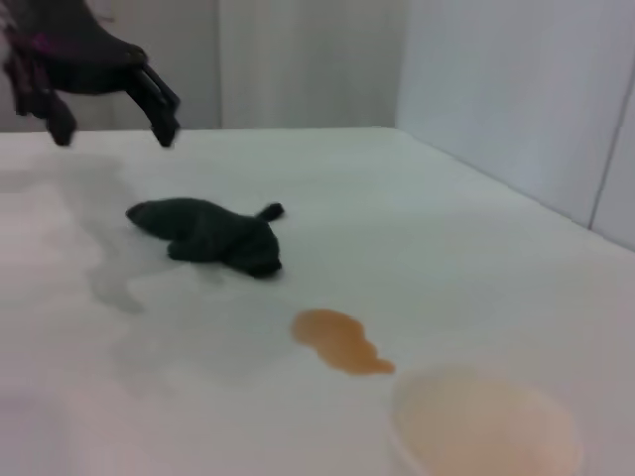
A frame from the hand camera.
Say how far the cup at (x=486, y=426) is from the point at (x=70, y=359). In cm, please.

24.1 cm

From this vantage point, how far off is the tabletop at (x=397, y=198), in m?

0.645 m

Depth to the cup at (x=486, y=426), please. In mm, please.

335 mm

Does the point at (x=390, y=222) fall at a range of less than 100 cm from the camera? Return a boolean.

true

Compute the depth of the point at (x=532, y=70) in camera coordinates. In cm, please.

66.1 cm

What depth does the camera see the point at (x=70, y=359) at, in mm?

354 mm

